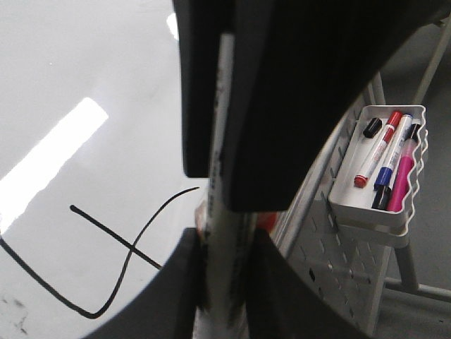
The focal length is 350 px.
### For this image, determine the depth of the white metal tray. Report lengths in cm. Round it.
about 45cm

